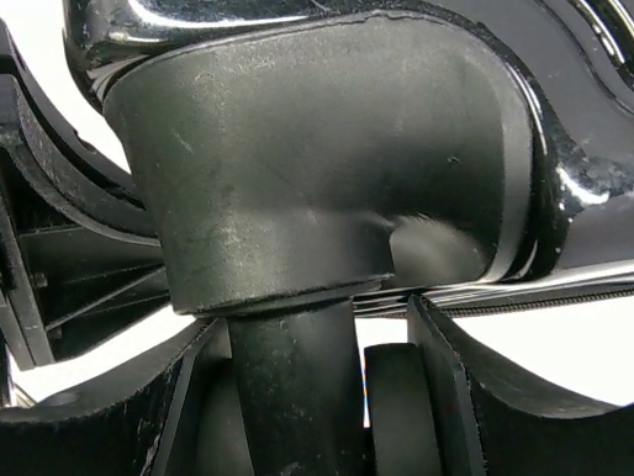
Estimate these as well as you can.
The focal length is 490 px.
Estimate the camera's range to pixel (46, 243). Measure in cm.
approx. 14.5 cm
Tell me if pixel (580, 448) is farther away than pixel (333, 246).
nope
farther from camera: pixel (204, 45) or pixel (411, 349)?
pixel (411, 349)
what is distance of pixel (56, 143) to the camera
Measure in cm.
approx. 13.6 cm
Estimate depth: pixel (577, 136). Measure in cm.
approx. 8.1 cm
